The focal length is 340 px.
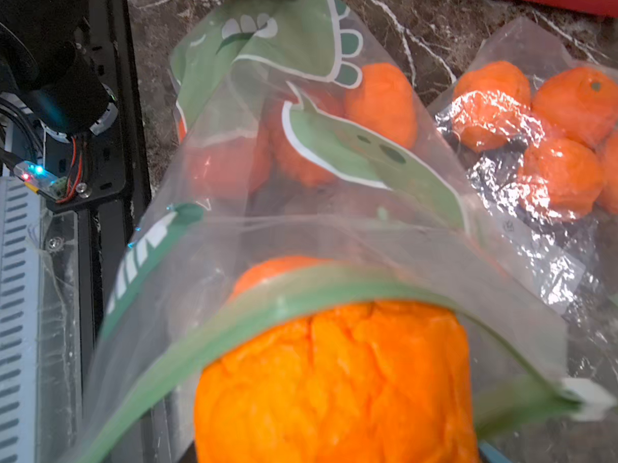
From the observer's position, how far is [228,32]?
0.256 metres

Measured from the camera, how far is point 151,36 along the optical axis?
426 millimetres

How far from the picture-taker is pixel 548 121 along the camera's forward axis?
0.276 metres

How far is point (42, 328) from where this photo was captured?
0.281m

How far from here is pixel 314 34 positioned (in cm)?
26.8

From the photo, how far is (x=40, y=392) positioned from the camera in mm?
261

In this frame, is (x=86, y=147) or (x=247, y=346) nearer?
(x=247, y=346)

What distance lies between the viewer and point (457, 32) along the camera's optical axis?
0.403 m

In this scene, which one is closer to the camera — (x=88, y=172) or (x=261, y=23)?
(x=261, y=23)

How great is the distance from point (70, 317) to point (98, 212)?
0.300ft

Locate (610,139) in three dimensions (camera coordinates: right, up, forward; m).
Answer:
(0.242, 0.069, 0.258)

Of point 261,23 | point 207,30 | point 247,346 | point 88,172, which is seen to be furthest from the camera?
point 88,172

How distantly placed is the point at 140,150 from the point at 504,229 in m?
0.354

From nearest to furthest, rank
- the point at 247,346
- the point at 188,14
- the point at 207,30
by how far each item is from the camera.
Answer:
the point at 247,346 < the point at 207,30 < the point at 188,14

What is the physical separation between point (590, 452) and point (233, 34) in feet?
1.226

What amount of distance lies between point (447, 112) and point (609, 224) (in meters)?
0.174

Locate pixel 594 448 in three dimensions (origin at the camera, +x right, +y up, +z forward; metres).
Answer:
(0.199, -0.141, 0.221)

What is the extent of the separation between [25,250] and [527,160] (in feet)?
1.419

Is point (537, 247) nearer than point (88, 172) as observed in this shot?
Yes

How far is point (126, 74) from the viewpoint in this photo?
399 millimetres

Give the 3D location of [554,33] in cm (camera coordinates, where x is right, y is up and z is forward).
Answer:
(29.7, 22.3, 39.5)

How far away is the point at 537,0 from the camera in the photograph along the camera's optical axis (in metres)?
0.395

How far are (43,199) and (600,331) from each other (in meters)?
0.490
